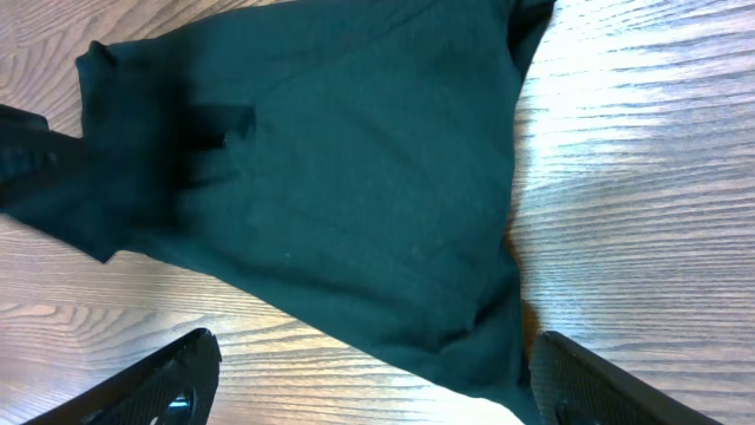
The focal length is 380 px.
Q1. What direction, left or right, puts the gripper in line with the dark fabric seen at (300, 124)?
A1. left

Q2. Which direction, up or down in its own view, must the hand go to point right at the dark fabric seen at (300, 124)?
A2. up

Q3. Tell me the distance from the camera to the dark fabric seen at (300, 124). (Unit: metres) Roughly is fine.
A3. 0.27 m

